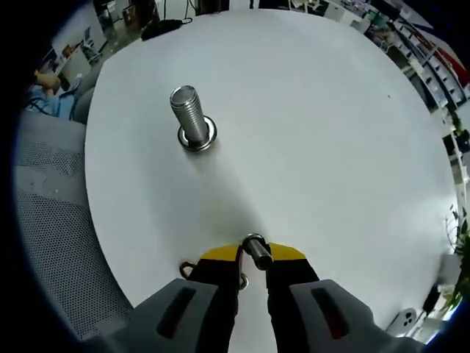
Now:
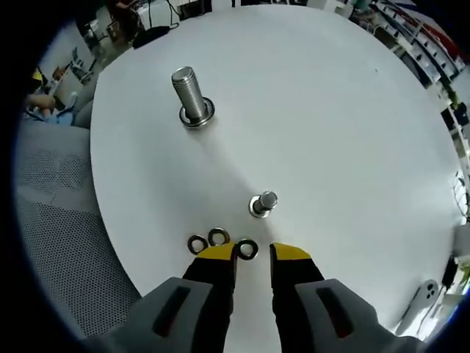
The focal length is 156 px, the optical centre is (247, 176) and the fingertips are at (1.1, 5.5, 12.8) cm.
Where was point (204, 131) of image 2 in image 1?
[204, 154]
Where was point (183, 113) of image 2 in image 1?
[182, 134]
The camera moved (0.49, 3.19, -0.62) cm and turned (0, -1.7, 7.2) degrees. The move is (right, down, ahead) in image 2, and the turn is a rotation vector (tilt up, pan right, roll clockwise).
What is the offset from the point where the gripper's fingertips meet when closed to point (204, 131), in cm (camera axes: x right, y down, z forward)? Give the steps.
In image 1: (204, 154)
Lens distortion: too large to triangulate
Depth ~ 15.4 cm
Right of the camera ~ -4.5 cm
Down from the camera ~ -4.7 cm
Offset = (right, down, depth) - fingertips = (-4.5, -4.7, 15.4) - (1.1, 5.5, 12.8) = (-5.6, -10.2, 2.6) cm
Would the fingertips close on that exact spot? no
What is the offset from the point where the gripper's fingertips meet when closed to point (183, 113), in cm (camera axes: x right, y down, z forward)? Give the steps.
In image 1: (182, 134)
Lens distortion: too large to triangulate
Depth ~ 14.5 cm
Right of the camera ~ -6.7 cm
Down from the camera ~ -6.7 cm
Offset = (right, down, depth) - fingertips = (-6.7, -6.7, 14.5) - (1.1, 5.5, 12.8) = (-7.8, -12.2, 1.7) cm
Would the fingertips close on that exact spot? no
